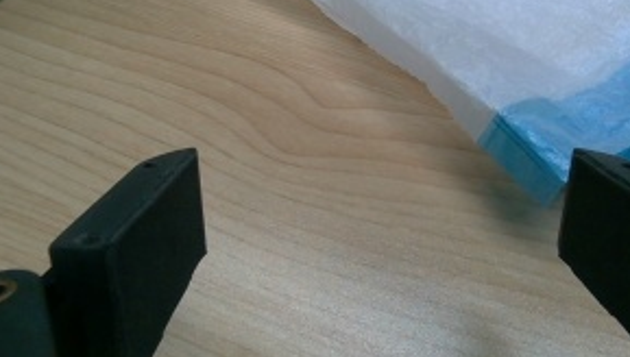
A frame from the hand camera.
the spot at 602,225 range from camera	0.082m.
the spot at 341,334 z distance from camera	0.125m.
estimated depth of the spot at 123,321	0.069m.
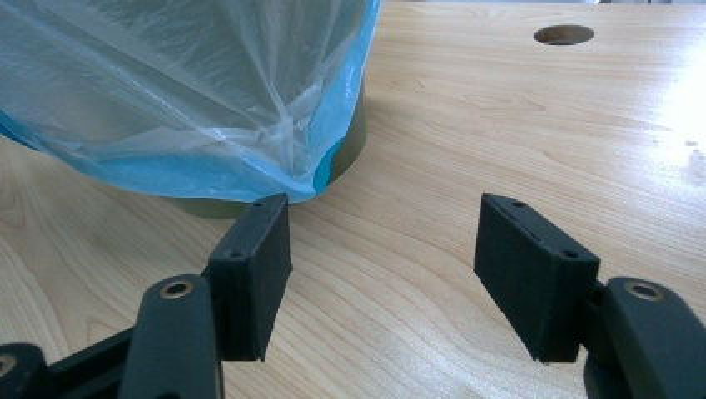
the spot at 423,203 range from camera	0.209m.
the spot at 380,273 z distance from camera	0.180m.
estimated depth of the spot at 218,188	0.176m.
